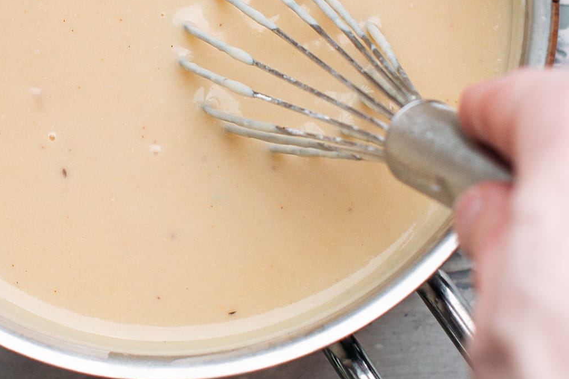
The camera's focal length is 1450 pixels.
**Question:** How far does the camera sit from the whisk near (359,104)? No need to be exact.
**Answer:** ~414 millimetres

